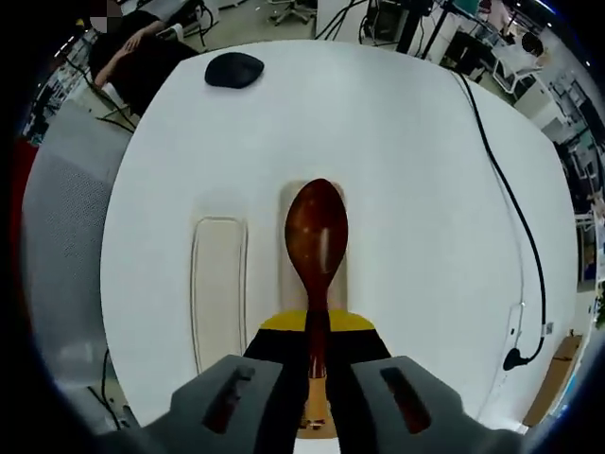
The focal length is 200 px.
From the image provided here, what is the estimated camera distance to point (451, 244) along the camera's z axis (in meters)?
0.169

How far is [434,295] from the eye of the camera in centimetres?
15.7

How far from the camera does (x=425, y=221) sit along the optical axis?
0.174 m

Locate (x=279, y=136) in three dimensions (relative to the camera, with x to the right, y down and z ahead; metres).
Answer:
(-0.034, -0.087, 0.193)

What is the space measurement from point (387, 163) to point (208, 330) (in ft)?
0.780

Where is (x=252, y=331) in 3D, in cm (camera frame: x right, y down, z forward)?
(-5.1, 9.5, 14.7)

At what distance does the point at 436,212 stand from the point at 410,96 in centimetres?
17.4

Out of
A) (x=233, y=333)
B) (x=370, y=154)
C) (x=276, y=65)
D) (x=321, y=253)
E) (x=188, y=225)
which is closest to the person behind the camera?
(x=321, y=253)

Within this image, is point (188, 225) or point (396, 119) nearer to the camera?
point (188, 225)

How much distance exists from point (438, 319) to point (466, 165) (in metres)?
0.189

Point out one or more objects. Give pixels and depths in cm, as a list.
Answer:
- spoon [317, 236]: 12.6 cm
- lid [218, 284]: 15.6 cm

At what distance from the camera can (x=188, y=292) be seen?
153mm

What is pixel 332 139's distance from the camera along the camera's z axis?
0.193 m

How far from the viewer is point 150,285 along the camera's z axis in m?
0.152

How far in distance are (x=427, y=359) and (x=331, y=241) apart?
0.540ft

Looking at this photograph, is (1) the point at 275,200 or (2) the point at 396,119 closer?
(1) the point at 275,200

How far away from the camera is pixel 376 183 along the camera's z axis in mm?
182

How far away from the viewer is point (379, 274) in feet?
0.530
